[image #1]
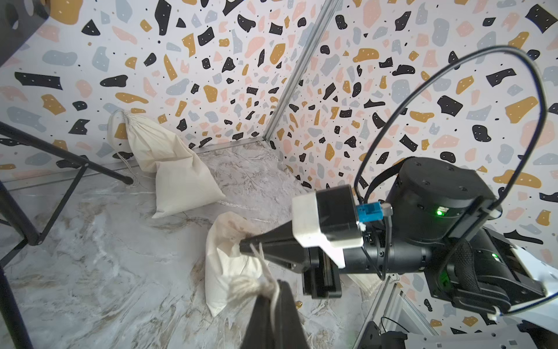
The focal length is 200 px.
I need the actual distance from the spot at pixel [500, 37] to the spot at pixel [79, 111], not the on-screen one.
93 centimetres

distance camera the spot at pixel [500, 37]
44 centimetres

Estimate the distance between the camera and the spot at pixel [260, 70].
64 centimetres

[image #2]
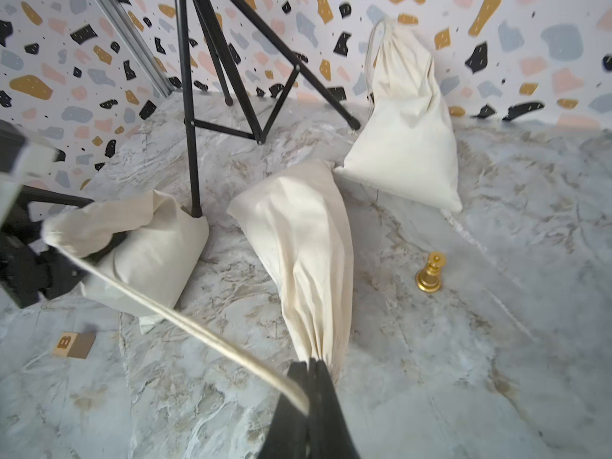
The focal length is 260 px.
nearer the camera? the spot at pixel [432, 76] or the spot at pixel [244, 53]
the spot at pixel [432, 76]

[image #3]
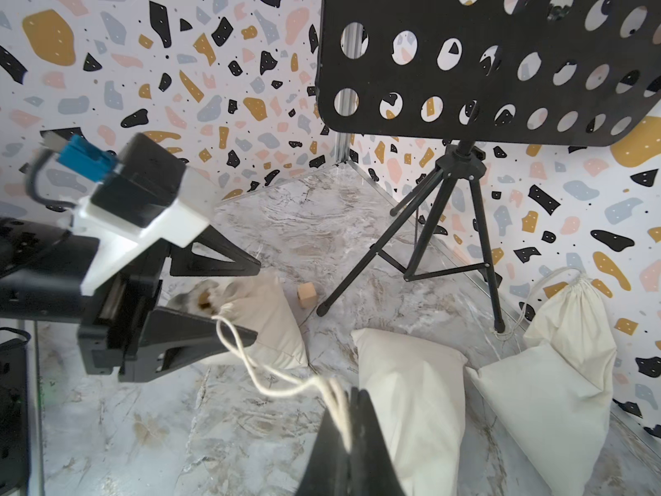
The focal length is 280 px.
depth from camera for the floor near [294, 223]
65 centimetres

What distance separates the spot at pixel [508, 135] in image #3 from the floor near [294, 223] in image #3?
46 centimetres

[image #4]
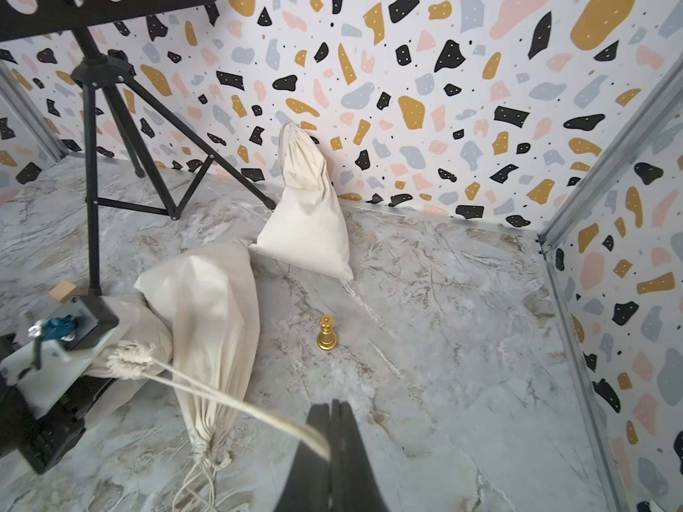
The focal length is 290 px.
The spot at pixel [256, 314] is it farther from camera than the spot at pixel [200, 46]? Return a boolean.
false

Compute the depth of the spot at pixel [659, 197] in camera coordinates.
41 centimetres

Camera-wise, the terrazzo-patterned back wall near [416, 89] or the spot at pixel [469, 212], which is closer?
the terrazzo-patterned back wall near [416, 89]

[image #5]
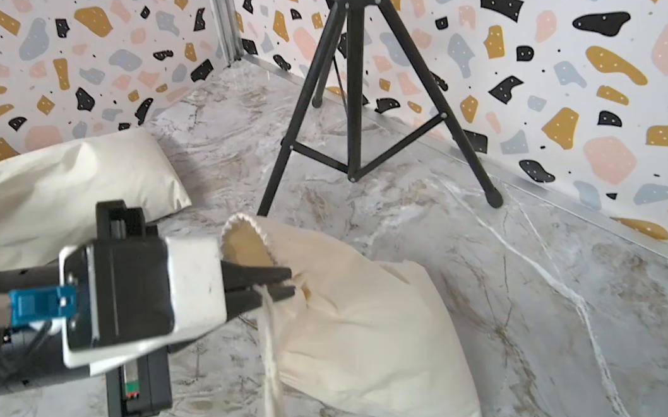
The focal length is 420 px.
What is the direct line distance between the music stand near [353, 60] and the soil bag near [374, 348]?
29 centimetres

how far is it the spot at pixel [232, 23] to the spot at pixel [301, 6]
21 centimetres

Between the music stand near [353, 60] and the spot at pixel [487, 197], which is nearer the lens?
the music stand near [353, 60]

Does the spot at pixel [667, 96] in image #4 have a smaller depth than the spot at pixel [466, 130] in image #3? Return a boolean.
false

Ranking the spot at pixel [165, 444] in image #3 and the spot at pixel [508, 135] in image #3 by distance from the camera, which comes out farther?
the spot at pixel [165, 444] in image #3

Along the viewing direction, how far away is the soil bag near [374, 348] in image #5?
36 centimetres

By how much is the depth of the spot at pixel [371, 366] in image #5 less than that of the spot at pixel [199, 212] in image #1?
19 centimetres

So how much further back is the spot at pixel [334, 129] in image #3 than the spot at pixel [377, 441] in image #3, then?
19 centimetres

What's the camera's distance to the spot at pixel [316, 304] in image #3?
52 centimetres

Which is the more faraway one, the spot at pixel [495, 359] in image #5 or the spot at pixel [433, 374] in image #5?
the spot at pixel [495, 359] in image #5

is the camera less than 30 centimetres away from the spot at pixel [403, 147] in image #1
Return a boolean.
false

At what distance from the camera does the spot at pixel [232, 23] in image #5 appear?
84 centimetres

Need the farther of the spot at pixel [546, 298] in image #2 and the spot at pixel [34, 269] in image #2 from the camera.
the spot at pixel [546, 298] in image #2

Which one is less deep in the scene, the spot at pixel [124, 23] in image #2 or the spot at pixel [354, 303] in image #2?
the spot at pixel [354, 303] in image #2

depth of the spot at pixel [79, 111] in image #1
40 centimetres

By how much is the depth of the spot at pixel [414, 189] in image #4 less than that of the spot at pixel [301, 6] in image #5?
10 centimetres

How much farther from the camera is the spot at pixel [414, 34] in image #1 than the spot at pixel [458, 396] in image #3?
18 centimetres

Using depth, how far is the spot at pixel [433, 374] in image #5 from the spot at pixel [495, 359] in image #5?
12 centimetres

